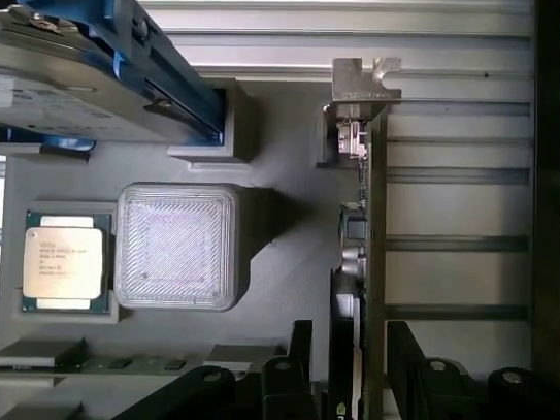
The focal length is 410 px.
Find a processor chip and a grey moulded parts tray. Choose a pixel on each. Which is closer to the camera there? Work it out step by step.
Processor chip: pixel (62, 255), depth ≈ 21.5 cm
Grey moulded parts tray: pixel (188, 238), depth ≈ 8.9 cm
Compare the depths: 8.9 < 21.5
Answer: grey moulded parts tray
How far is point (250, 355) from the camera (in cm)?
21.7
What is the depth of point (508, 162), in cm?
23.9
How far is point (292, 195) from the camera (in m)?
0.23
